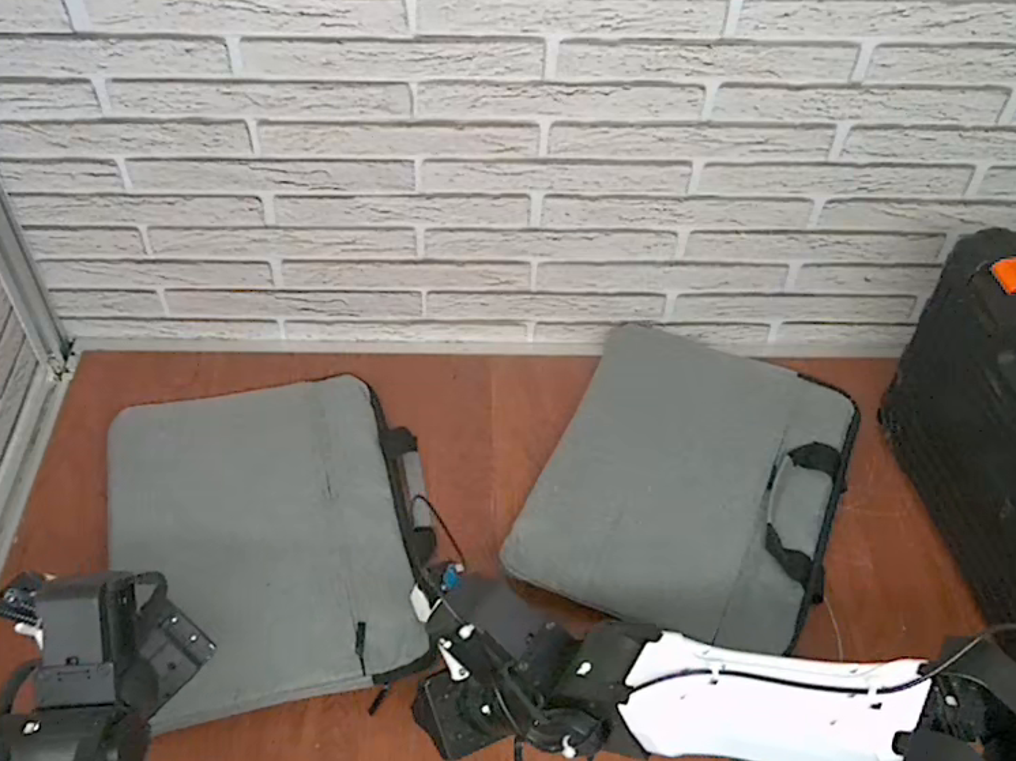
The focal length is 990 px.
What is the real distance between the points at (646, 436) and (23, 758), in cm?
72.5
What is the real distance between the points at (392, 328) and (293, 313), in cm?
12.6
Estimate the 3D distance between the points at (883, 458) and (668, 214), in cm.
37.3
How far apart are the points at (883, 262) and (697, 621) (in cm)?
52.6
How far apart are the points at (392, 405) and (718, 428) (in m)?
0.378
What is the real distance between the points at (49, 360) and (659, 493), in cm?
77.9
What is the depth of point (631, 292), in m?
1.215
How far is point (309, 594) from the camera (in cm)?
97.2
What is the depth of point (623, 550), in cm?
100.8
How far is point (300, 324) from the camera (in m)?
1.249
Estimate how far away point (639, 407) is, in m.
1.130
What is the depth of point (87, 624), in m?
0.630
